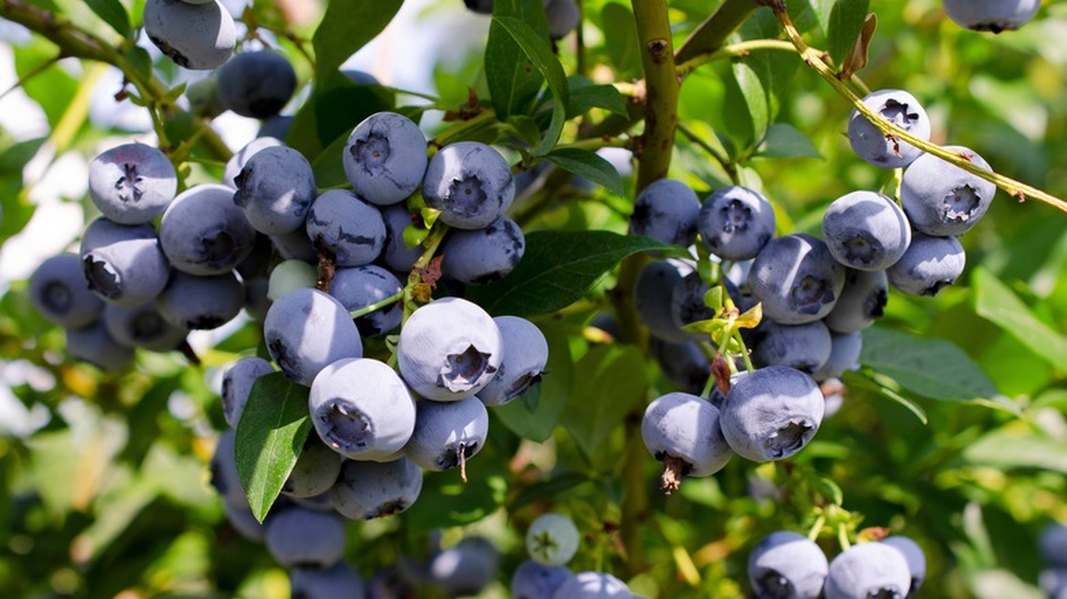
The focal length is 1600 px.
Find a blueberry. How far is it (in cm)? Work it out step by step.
Location: (772, 413)
Opposite edges: (725, 438), (818, 387)
Size in pixels = √((818 - 725)² + (438 - 387)²) = 106 px
Real size ≈ 1.6 cm
Distance = focal length × real size / size in pixels = 1600 × 1.6 / 106 = 24.2 cm
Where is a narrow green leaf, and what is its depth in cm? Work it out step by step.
Location: (558, 271)
Opposite edges: (479, 304), (668, 245)
Size in pixels = √((668 - 479)² + (304 - 245)²) = 198 px
Real size ≈ 3.3 cm
Distance = focal length × real size / size in pixels = 1600 × 3.3 / 198 = 26.7 cm
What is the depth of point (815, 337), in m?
0.270
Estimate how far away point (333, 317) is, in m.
0.237
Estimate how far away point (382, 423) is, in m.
0.232
